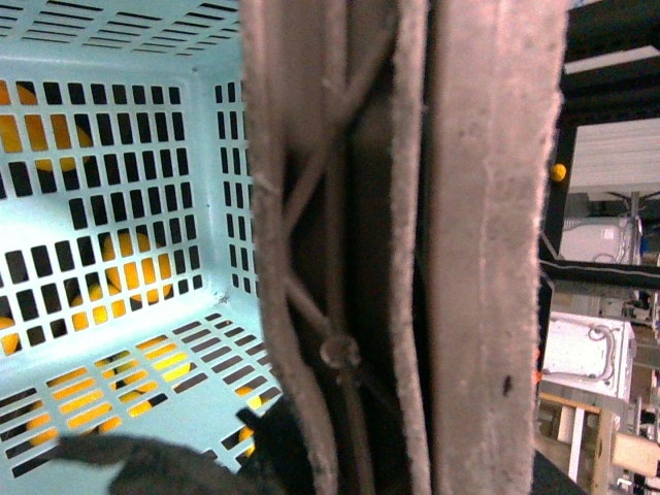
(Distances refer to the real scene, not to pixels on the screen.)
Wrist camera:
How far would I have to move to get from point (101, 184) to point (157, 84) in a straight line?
3.3 inches
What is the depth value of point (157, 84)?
11.7 inches
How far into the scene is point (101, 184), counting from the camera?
11.3 inches
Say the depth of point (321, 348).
3.3 inches
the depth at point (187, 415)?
10.1 inches
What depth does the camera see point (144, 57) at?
10.9 inches
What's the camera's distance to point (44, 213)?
10.6 inches
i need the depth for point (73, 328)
11.8 inches
